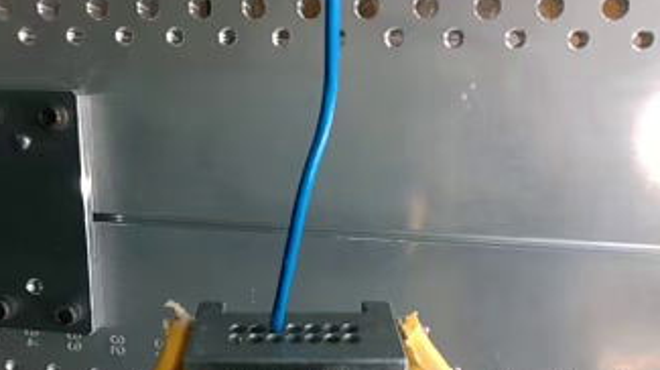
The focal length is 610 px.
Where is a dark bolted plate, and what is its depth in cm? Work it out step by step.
Location: (25, 208)
Edge pixels: (20, 90), (36, 328)
Span in pixels = √((36 - 20)² + (328 - 90)²) = 239 px
True span ≈ 9.8 cm
Distance from the camera = focal length · true span / span in pixels = 610 · 9.8 / 239 = 25.0 cm
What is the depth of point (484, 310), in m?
0.231
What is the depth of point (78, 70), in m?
0.236
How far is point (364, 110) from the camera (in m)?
0.221
